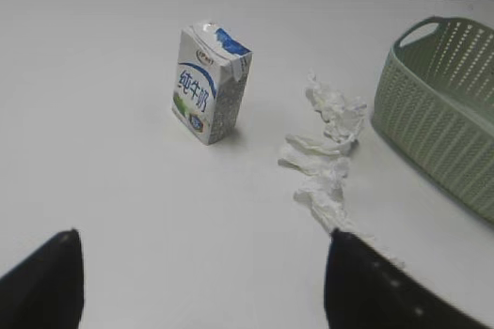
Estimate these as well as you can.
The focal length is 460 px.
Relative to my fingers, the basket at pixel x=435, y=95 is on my right.
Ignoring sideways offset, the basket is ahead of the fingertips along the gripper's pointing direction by thirty-one centimetres.
